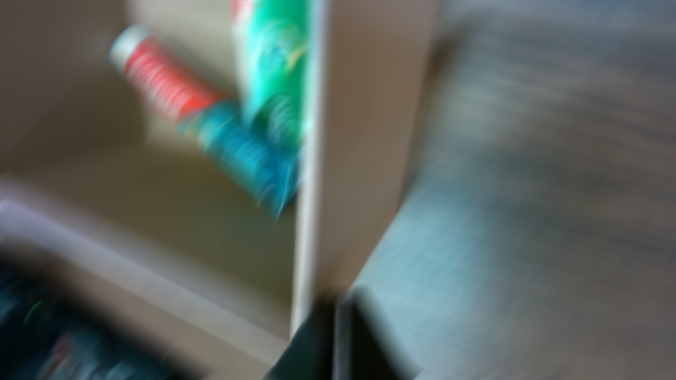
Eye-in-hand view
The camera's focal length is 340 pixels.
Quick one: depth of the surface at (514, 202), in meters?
The surface at (514, 202) sits 0.155 m from the camera.

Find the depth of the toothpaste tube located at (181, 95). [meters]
In camera coordinates, the toothpaste tube located at (181, 95) has a depth of 0.177 m.

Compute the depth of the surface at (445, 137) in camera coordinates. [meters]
In camera coordinates, the surface at (445, 137) has a depth of 0.158 m.

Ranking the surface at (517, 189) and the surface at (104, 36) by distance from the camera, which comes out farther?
Between the surface at (104, 36) and the surface at (517, 189), the one that lies farther from the camera is the surface at (104, 36).

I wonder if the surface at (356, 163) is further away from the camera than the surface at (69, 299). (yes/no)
No.

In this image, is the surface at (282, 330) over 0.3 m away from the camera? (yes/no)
No.

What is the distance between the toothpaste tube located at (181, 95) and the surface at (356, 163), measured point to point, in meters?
Between the toothpaste tube located at (181, 95) and the surface at (356, 163), the distance is 0.122 m.

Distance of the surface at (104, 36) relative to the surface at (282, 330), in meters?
The surface at (104, 36) lies at a distance from the surface at (282, 330) of about 0.197 m.

